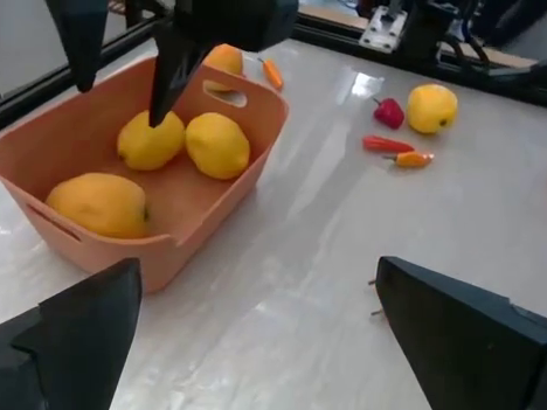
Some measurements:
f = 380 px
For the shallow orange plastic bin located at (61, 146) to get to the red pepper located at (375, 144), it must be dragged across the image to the right.
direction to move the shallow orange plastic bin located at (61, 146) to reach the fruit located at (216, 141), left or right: right
